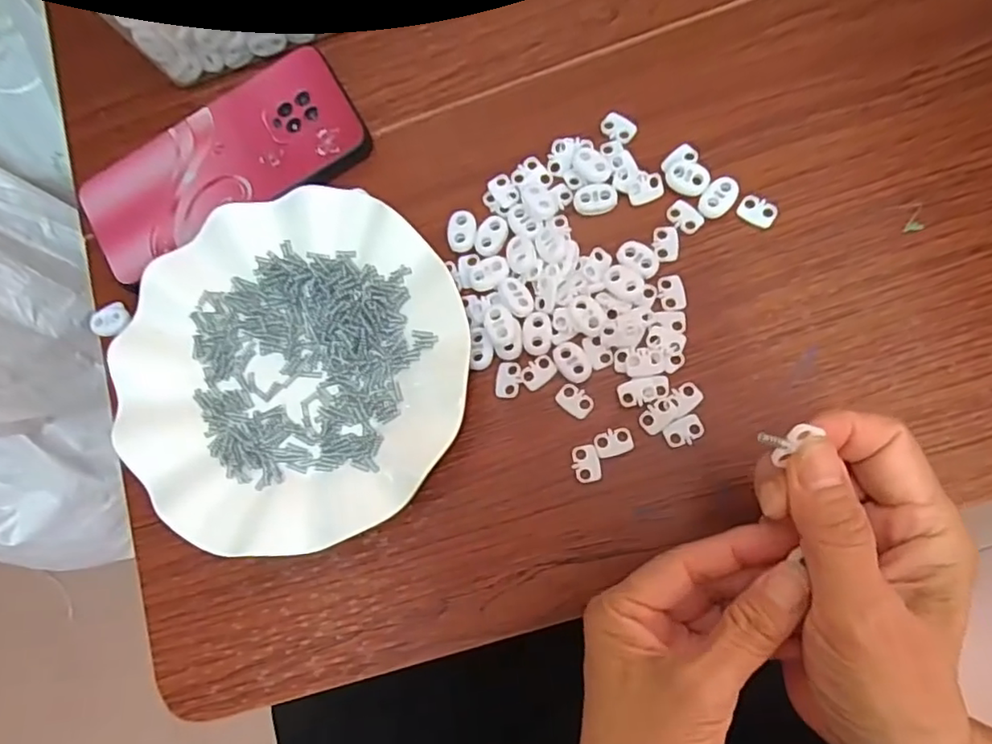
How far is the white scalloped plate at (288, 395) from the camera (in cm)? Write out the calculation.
Opposite edges: (300, 187), (300, 556)
Real span across the view ~ 19.2 cm
Span in the image = 556 - 187 = 369 px
Focal length ~ 590 px
Depth = focal length * real span / span in the image = 590 * 19.2 / 369 = 30.7 cm
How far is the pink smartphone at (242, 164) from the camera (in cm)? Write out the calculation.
Opposite edges: (98, 242), (347, 93)
Real span across the view ~ 16.6 cm
Span in the image = sqrt((347 - 98)**2 + (242 - 93)**2) = 290 px
Depth = focal length * real span / span in the image = 590 * 16.6 / 290 = 33.8 cm
